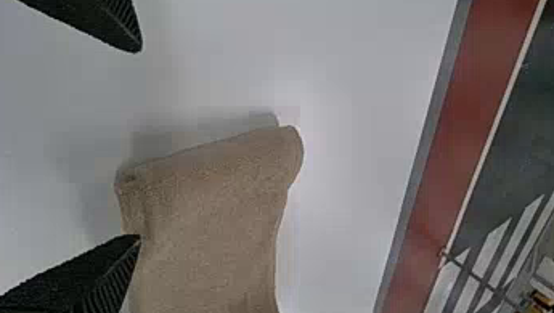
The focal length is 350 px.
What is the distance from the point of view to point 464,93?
2.32 metres

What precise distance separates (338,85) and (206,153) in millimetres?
172

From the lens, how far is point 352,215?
533 millimetres

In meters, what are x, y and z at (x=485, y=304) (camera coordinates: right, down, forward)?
(3.386, 2.397, 5.645)

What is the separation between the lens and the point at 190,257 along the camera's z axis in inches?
14.08

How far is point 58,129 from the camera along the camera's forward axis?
9.80 inches

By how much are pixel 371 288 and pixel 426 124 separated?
175.9 cm

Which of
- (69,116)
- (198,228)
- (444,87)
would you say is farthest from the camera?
(444,87)

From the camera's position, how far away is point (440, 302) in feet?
13.47

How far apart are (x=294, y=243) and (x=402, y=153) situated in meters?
0.21

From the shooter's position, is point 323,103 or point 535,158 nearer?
point 323,103

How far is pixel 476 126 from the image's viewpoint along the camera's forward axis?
8.683 ft

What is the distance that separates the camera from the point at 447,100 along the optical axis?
2.23m

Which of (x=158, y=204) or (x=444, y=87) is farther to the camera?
(x=444, y=87)

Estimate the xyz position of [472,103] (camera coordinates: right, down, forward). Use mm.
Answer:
(1406, -381, 2454)

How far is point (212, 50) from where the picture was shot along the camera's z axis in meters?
0.29

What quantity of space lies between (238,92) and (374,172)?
277 mm

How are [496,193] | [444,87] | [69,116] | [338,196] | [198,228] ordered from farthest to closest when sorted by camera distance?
[496,193] > [444,87] > [338,196] > [198,228] > [69,116]

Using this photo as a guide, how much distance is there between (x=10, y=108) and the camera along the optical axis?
22.7 centimetres

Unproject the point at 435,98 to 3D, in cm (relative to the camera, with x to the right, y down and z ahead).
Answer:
(99.3, -36.2, 214.2)

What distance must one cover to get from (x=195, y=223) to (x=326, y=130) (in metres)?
0.18

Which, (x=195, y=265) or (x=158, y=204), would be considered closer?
(x=158, y=204)

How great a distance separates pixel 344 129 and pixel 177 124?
0.696 ft
